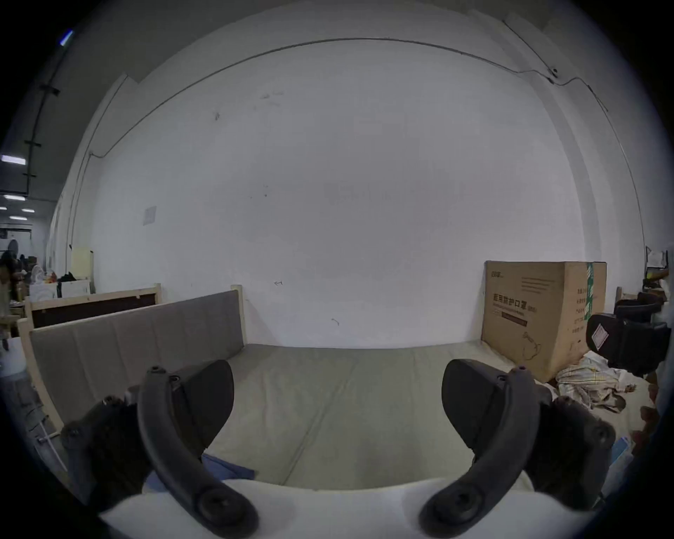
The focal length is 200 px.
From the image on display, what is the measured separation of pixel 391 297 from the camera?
42.36 inches

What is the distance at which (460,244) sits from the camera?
102.2cm

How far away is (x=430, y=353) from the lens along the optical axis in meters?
0.932

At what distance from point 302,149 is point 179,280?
1321 millimetres

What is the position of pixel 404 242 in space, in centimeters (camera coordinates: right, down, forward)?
(37.5, -15.4, 106.0)

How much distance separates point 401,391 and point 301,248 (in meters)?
0.875

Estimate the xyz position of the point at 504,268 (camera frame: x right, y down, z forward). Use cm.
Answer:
(89.0, -1.0, 81.7)

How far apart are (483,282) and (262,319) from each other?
4.527 ft

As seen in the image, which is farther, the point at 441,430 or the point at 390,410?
the point at 390,410

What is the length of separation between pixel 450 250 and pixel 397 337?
1.940 ft

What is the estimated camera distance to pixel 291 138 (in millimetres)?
1110

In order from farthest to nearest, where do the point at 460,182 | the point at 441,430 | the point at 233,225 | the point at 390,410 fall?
the point at 233,225
the point at 460,182
the point at 390,410
the point at 441,430

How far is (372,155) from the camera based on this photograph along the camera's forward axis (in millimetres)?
1059

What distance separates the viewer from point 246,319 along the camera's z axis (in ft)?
3.845

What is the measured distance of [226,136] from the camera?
3.816 ft

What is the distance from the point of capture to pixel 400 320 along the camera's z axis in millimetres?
1072

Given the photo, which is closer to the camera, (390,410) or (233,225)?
(390,410)

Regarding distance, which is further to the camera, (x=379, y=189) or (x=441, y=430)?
(x=379, y=189)

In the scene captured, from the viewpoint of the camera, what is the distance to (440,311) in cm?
104.7

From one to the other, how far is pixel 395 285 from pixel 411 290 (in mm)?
95

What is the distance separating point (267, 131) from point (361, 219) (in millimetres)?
938

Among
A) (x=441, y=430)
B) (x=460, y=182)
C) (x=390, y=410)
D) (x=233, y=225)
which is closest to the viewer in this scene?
(x=441, y=430)

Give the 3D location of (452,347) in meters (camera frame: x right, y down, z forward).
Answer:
(0.663, 0.443, 0.975)
